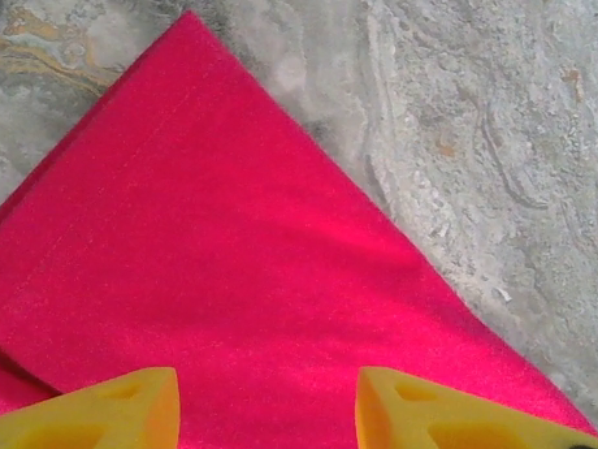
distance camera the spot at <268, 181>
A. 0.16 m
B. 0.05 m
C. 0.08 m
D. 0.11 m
A.
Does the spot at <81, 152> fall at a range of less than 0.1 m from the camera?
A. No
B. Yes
A.
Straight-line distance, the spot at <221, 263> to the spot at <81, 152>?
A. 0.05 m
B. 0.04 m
A.
